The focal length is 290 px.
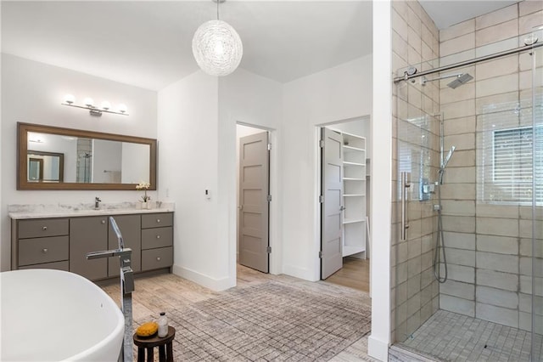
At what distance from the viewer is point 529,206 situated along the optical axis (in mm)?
2324

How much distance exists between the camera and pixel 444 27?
9.42ft

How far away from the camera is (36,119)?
3545 millimetres

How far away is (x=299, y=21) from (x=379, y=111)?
1.23m

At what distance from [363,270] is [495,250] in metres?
2.01

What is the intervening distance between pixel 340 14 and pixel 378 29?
1.93 feet

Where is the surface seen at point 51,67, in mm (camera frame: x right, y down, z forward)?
(-2739, -1409, 3654)

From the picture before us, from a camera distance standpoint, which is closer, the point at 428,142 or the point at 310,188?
the point at 428,142

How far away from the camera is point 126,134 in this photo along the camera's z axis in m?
4.28

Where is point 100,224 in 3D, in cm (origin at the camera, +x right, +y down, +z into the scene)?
(-206, 53, 353)

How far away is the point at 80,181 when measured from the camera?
3.84 m

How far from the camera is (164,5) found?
8.09 ft

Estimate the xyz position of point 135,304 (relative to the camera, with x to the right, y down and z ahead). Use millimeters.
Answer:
(-1410, 1278, 3041)

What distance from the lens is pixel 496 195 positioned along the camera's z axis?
249 cm

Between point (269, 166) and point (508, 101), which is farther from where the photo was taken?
point (269, 166)

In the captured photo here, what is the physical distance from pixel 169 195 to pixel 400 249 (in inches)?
130

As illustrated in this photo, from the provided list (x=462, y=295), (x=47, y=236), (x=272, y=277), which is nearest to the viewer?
(x=462, y=295)

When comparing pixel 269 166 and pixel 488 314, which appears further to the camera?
pixel 269 166

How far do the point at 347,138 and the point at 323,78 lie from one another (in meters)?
1.54

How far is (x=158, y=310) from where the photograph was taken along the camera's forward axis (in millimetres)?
2889

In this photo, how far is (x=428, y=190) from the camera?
2516 mm

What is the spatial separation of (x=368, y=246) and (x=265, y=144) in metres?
2.53

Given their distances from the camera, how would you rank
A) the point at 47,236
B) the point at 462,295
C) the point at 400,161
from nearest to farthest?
1. the point at 400,161
2. the point at 462,295
3. the point at 47,236
